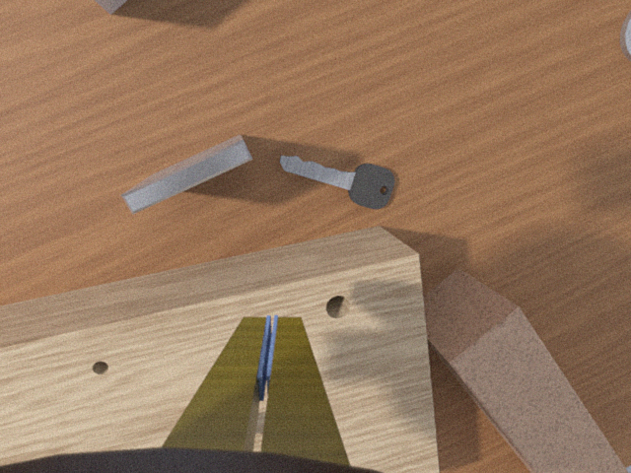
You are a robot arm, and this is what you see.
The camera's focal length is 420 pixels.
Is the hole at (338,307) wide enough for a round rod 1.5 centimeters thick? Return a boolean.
False
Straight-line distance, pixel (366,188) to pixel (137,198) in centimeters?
9.7 centimeters
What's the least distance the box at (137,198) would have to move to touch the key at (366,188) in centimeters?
1.4 centimeters
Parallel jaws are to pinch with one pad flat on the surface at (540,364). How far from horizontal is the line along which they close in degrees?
90 degrees
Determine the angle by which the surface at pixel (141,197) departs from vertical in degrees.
90 degrees
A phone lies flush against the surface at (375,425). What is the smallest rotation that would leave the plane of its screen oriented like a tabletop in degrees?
0 degrees
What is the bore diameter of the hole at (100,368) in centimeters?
0.5 centimeters
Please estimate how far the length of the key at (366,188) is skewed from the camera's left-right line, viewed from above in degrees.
18 degrees
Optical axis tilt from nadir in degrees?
19 degrees
